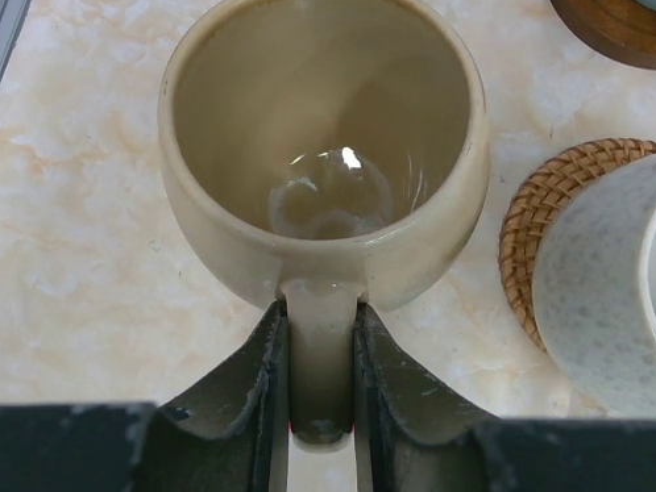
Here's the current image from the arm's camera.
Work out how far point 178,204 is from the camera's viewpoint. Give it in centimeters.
13 centimeters, roughly.
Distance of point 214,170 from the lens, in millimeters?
160 millimeters.
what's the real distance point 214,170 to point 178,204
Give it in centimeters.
Close to 3 centimeters.
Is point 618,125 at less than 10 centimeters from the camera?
nope
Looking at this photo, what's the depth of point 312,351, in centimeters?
That's 12 centimeters.
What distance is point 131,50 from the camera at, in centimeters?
That's 25 centimeters.
